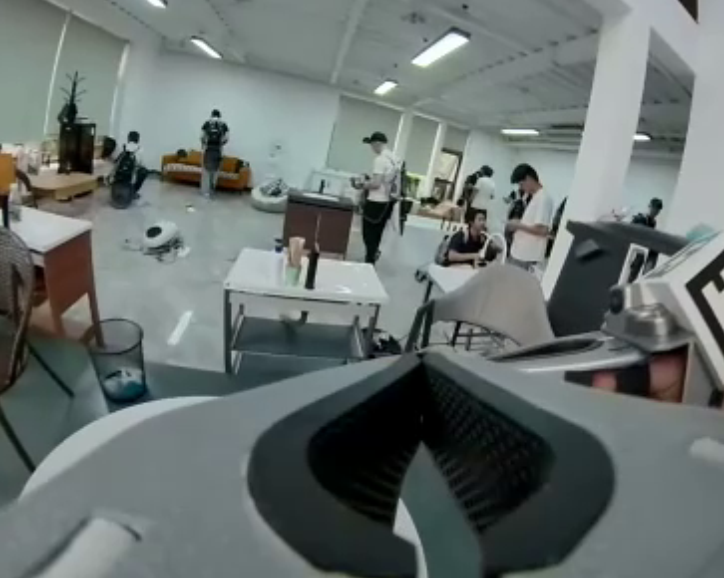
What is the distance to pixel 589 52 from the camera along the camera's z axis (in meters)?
1.556

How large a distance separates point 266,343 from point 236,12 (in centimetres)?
425.0

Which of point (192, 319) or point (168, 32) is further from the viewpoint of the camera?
point (168, 32)

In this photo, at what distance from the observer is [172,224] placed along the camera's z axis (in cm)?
320.2

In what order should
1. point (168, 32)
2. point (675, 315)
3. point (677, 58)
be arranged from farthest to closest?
point (168, 32) → point (677, 58) → point (675, 315)

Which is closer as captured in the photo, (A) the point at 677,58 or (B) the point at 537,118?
(A) the point at 677,58

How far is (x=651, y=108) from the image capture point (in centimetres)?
209.8

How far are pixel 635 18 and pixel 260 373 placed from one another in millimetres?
3013

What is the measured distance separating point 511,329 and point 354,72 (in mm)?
4900

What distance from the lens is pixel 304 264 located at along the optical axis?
4.387 ft

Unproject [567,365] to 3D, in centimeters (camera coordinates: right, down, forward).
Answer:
(10.7, 4.7, 14.2)

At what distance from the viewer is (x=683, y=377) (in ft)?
0.378

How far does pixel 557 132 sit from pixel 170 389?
5.230 metres

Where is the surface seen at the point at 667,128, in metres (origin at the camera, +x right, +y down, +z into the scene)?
(4.108, -1.935, 2.374)

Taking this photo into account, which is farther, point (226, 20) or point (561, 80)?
point (226, 20)

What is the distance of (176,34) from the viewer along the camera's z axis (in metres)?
3.850

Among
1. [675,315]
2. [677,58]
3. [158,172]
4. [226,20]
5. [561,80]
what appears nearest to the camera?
[675,315]

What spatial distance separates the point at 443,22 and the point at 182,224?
4.034 meters

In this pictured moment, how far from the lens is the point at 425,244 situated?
3865 millimetres

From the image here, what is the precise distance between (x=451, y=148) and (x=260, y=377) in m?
4.104

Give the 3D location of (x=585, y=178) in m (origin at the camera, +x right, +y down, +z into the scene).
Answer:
(1.302, -0.593, 1.367)

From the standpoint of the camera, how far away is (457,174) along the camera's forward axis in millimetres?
4297

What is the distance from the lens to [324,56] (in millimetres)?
4007
